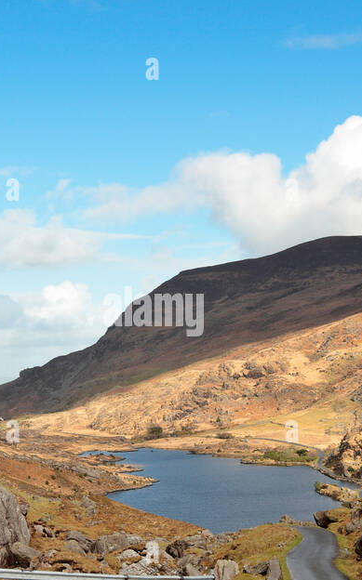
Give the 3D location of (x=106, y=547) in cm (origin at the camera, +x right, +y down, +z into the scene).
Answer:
(-563, 1959, 5229)

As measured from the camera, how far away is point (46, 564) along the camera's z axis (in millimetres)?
40605

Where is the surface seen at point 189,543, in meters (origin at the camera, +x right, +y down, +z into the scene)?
(0.68, 20.96, 57.02)

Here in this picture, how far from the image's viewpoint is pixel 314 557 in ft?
151

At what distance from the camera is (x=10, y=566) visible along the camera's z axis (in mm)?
36316

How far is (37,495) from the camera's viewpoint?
213ft

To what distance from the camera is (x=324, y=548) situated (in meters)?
49.3

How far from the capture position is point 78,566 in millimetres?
42232

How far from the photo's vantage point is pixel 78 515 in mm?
63128

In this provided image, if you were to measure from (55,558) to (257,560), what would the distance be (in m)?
12.8

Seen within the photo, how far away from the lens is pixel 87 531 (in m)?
56.4

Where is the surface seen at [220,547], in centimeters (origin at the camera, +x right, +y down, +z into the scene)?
(305, 2040, 5456)

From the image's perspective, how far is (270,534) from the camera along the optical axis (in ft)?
177
